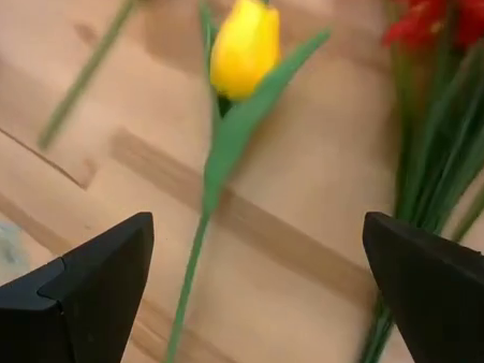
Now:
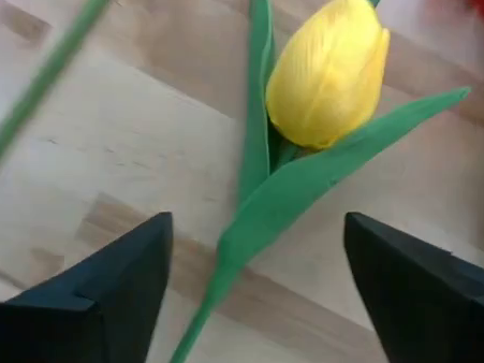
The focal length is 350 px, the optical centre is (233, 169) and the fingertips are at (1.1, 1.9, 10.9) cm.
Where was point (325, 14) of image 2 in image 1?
[233, 10]
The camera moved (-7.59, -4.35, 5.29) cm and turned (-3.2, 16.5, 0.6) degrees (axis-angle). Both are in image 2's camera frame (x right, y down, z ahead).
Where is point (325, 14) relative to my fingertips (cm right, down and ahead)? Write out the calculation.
Same point in image 1: (233, 10)
Lens distortion: small
Corrected for the turn = (233, 10) rotated by (3.2, -16.5, -0.6) degrees = (126, -22)
Shift in x = 126 - 325 = -199 px
Pixels from centre = 126 - 233 = -107 px
Depth = (focal length · move right - pixels from centre · move ahead) / shift = (350 · (-7.59) - (-107) · 5.29) / (-199) = (-2656.5 - (-566.03)) / (-199) = -2090.47 / (-199) = 10.5 cm
Right of the camera = (x - centre x) · depth / focal length = (325 - 233) · 10.5 / 350 = 2.8 cm
Down from the camera = (y - centre y) · depth / focal length = (14 - 169) · 10.5 / 350 = -4.7 cm
Offset = (right, down, depth) - fingertips = (2.8, -4.7, 10.5) - (1.1, 1.9, 10.9) = (1.7, -6.6, -0.4) cm
Between the fingers? no
